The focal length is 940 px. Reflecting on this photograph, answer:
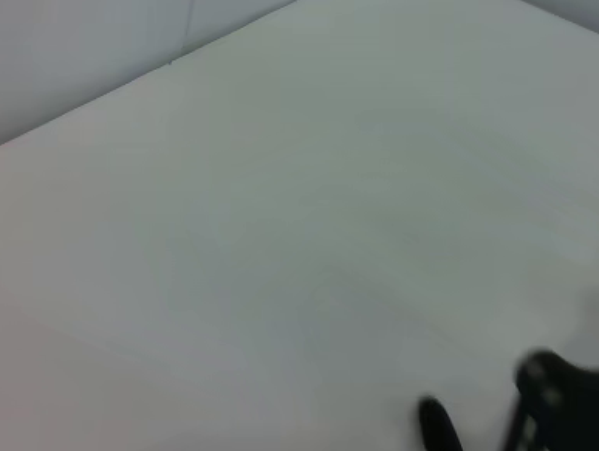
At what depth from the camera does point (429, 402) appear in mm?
447

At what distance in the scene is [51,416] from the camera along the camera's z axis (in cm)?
39.2

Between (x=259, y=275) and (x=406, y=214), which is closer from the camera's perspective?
(x=259, y=275)

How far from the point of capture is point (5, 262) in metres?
0.45

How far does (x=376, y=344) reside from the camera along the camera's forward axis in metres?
0.47

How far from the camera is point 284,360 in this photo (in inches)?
17.61

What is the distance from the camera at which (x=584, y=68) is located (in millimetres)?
797

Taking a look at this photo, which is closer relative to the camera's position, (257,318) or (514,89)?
(257,318)

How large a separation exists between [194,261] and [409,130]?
0.22 metres

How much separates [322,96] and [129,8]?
15.1 centimetres

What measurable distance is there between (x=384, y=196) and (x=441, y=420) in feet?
0.57

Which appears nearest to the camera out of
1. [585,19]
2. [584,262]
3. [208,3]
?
[584,262]

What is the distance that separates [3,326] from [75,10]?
0.19 metres

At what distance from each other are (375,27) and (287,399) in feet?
1.36

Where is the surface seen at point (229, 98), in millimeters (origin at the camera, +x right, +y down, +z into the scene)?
(-46, -84, 619)

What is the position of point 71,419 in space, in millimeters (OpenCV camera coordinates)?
(-93, 79, 393)

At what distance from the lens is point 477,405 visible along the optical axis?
1.492ft

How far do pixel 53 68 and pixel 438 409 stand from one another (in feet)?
0.93

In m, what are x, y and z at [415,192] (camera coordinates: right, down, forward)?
(0.072, -0.020, 0.586)

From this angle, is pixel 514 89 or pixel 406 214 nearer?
pixel 406 214

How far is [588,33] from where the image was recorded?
0.86 metres

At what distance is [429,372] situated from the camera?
1.522 ft

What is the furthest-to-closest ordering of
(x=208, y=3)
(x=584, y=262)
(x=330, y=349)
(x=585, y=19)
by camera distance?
1. (x=585, y=19)
2. (x=208, y=3)
3. (x=584, y=262)
4. (x=330, y=349)
